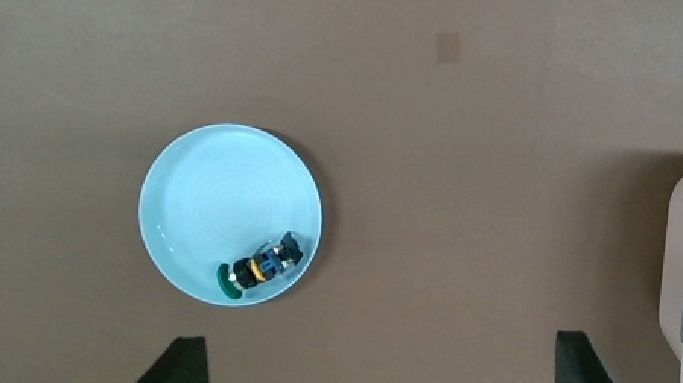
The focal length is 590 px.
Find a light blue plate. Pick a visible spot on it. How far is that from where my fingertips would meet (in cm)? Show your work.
Where the fingertips would meet: at (386, 346), depth ≈ 16.4 cm
Light blue plate: at (227, 189), depth ≈ 59.9 cm
Forward = object depth − fingertip depth = 59.9 − 16.4 = 43.5 cm
Right of the fingertips ≈ -18.9 cm
Down from the fingertips ≈ 0.5 cm
Total distance = √(forward² + right² + down²) = √(43.5² + (-18.9)² + 0.5²) = 47.4 cm
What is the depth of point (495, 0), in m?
0.578
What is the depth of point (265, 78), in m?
0.592
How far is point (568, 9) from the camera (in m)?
0.576
